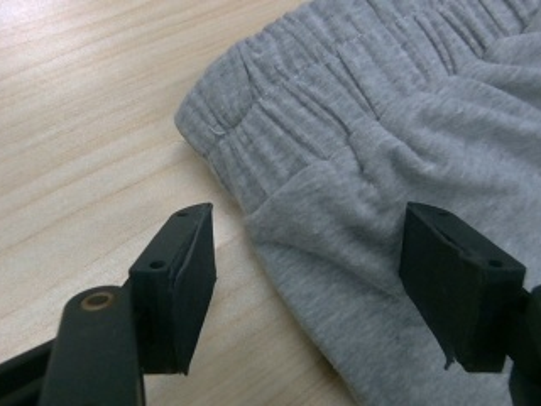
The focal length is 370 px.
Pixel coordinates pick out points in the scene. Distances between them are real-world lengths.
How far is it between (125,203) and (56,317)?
43 millimetres

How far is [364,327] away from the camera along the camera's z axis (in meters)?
0.10

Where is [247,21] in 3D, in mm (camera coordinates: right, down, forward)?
(-11, -85, 171)

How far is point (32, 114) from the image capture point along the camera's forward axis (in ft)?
0.47

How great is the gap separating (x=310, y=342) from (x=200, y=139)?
0.08 meters

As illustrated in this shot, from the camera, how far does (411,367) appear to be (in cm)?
9.5

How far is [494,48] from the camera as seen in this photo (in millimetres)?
119

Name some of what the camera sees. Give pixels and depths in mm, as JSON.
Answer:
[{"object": "grey sweat shorts", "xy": [445, 127], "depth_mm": 101}, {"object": "wooden table", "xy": [41, 127], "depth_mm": 141}, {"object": "gathered waistband", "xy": [303, 93], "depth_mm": 104}]

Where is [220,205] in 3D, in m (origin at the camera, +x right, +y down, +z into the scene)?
(-0.019, 0.001, 0.138)

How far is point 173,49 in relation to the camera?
6.33 inches

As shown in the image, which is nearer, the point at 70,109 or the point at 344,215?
the point at 344,215

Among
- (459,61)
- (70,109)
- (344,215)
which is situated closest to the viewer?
(344,215)

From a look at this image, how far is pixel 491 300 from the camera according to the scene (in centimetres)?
6.5

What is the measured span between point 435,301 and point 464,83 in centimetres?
7.0

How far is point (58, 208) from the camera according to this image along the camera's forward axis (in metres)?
0.13

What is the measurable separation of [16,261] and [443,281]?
0.428 feet

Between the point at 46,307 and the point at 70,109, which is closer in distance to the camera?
the point at 46,307

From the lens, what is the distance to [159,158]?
0.465 feet
